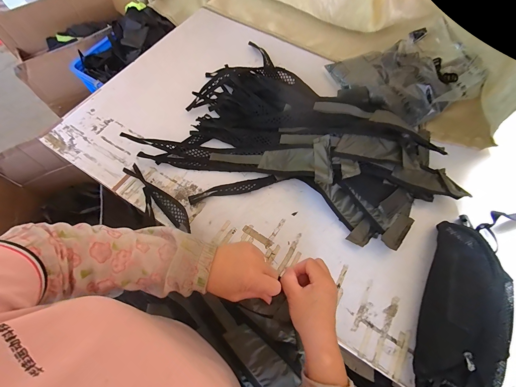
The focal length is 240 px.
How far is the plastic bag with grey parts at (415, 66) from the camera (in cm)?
63.5
